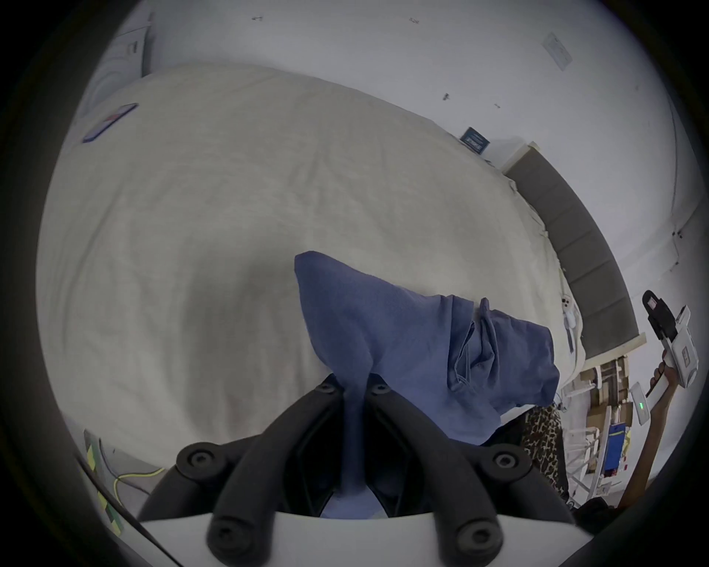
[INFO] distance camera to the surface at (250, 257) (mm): 180
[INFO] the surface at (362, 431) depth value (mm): 82
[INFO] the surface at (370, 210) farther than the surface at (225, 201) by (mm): 85
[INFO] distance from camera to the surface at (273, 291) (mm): 178
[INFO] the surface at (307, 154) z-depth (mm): 273
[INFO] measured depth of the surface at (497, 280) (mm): 356
